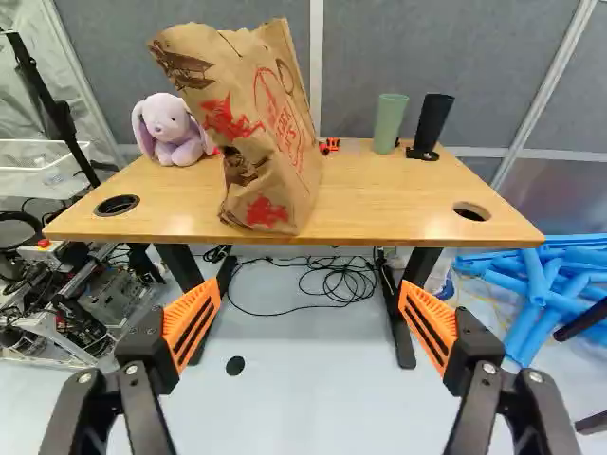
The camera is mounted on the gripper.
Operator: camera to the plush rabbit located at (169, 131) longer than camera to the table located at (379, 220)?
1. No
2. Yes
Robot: 2. Yes
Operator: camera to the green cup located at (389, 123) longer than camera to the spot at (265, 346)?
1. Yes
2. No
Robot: 2. No
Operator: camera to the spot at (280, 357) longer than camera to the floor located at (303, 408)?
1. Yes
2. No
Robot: 1. Yes
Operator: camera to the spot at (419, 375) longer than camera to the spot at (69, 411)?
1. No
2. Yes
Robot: 2. Yes
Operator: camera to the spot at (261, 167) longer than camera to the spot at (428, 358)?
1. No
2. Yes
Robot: 1. No
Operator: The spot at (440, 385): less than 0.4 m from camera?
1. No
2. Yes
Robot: 1. No
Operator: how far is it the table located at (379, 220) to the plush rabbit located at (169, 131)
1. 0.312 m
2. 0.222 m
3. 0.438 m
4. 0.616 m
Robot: 4. 0.616 m
